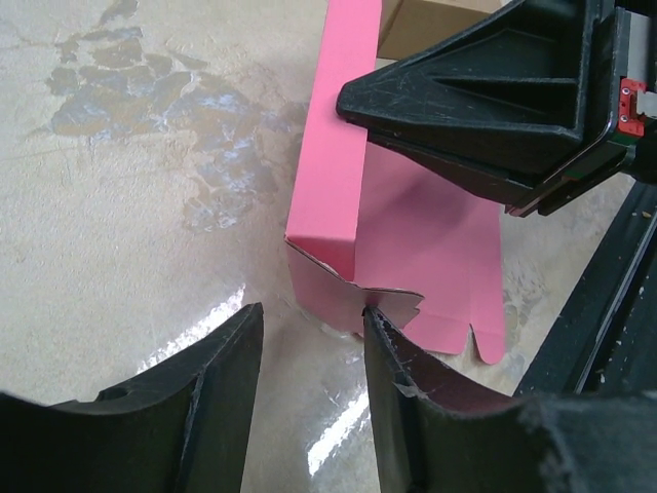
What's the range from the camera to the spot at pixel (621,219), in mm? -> 324 millimetres, roughly.
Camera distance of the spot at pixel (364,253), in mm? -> About 230 millimetres from the camera.
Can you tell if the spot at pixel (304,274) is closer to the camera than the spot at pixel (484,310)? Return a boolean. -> True
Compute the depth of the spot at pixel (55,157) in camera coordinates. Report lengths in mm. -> The camera is 194 millimetres from the spot at pixel (55,157).
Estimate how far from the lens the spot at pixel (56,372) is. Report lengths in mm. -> Roughly 159 millimetres.
